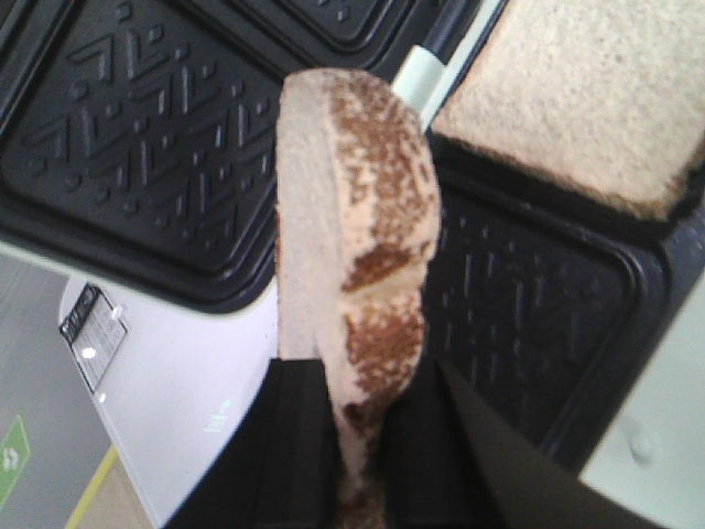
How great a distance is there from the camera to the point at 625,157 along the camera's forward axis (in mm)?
191

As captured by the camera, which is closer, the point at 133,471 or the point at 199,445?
the point at 199,445

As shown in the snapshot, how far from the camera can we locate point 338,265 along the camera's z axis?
0.08m

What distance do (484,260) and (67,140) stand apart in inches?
6.88

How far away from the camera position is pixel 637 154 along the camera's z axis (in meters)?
0.19

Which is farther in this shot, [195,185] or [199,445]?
[199,445]

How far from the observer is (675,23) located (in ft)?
0.62

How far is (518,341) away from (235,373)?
9.35 inches

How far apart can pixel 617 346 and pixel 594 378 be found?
13mm

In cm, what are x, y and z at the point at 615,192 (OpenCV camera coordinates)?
(9.3, -2.1, 19.1)

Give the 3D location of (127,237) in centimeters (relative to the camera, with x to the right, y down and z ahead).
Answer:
(-9.5, -0.6, 23.4)

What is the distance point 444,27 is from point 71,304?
521 mm

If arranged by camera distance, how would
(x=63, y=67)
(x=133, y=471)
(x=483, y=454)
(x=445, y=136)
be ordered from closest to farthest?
(x=483, y=454)
(x=63, y=67)
(x=445, y=136)
(x=133, y=471)

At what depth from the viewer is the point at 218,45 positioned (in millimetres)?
226

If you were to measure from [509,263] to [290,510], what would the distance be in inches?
6.74

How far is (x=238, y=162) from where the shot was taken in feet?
0.81

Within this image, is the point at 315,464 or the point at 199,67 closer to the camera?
the point at 315,464

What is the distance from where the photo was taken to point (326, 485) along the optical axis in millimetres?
84

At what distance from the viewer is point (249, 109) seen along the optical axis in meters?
0.24

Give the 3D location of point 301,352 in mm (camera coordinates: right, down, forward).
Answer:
(-11, 23, 126)

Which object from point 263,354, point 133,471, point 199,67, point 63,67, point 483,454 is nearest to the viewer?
point 483,454

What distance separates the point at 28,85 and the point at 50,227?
0.05 metres

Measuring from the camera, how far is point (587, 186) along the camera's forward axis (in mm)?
199
